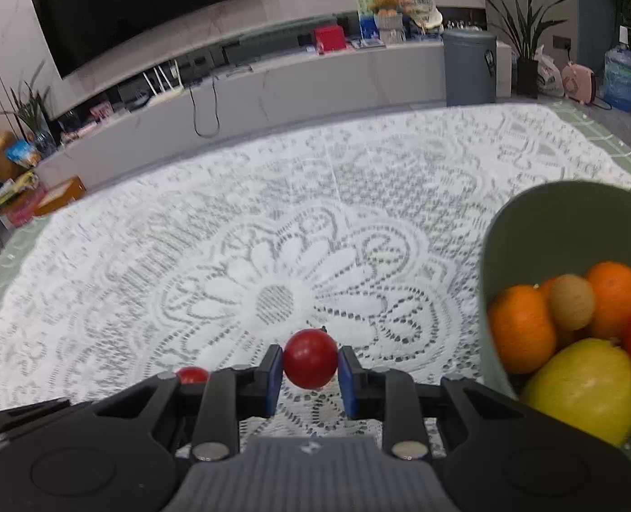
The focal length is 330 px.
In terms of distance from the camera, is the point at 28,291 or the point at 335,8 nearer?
the point at 28,291

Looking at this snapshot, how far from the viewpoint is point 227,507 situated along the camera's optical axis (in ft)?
0.130

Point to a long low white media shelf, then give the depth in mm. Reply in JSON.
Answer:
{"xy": [270, 87], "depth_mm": 1456}

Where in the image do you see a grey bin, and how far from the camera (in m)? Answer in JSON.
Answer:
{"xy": [470, 66], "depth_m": 1.197}

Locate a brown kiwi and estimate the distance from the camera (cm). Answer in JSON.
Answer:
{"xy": [572, 301], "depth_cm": 12.7}

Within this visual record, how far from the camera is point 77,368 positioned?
237 millimetres

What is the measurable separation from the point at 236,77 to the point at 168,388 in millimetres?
1626

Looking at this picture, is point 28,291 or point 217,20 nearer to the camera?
point 28,291

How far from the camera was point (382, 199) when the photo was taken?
1.044ft

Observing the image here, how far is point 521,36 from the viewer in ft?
4.300

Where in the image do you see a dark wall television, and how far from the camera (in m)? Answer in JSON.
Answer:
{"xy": [144, 10], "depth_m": 1.204}

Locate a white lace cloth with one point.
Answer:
[270,222]

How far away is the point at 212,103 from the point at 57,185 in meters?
1.142

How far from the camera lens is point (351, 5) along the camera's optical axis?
1.398 metres

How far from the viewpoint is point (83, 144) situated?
4.910 ft

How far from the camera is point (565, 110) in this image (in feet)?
1.401

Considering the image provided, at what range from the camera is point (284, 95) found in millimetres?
1485

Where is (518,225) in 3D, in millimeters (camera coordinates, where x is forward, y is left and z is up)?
(164, -112, 18)

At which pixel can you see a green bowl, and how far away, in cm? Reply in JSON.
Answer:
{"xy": [556, 222], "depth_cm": 17.1}

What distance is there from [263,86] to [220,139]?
35.1 cm

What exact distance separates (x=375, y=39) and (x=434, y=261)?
1.679 meters

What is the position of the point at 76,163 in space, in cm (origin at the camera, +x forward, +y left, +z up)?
(156.6, 138.2, 55.8)

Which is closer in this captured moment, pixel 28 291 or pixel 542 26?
pixel 28 291
